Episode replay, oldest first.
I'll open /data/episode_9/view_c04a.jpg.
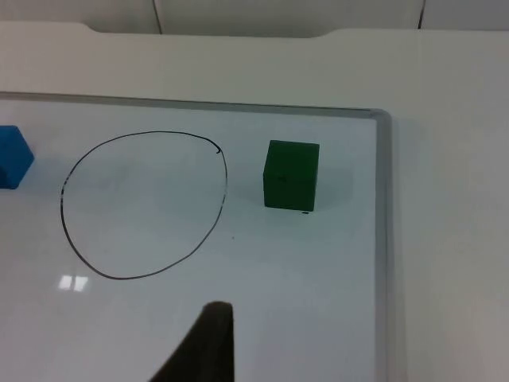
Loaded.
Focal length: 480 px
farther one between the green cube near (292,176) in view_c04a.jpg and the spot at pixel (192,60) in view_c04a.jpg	the spot at pixel (192,60) in view_c04a.jpg
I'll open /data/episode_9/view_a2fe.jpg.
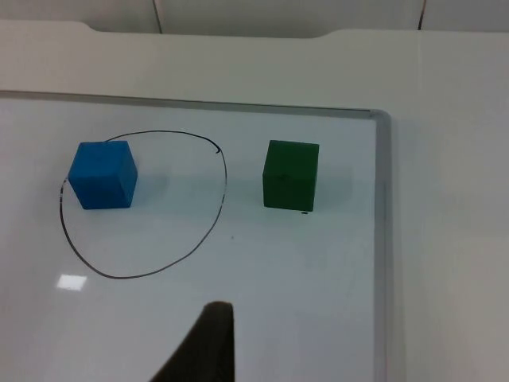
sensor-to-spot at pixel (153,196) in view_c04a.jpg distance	51.5 centimetres
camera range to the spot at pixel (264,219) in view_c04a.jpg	48.3 centimetres
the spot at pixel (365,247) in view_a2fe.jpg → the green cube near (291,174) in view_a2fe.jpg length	9.7 centimetres
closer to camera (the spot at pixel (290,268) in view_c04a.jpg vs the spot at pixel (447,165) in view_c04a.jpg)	the spot at pixel (290,268) in view_c04a.jpg
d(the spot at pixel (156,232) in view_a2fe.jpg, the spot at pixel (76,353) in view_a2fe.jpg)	13.4 centimetres
